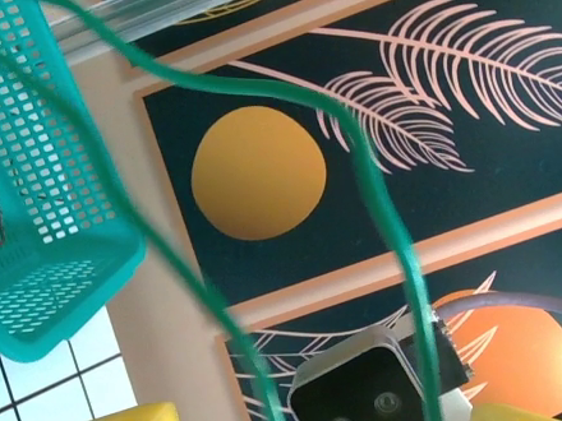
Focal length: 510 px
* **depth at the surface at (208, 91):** 699mm.
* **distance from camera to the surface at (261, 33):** 690mm.
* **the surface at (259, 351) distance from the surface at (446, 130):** 377mm.
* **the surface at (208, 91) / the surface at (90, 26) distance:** 172mm.
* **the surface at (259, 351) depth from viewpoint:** 665mm.
